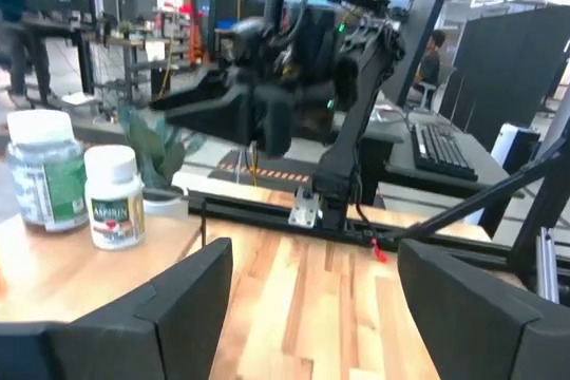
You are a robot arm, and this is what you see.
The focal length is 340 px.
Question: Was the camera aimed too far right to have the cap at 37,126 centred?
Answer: yes

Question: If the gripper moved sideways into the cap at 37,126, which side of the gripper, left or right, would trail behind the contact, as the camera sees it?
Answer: right

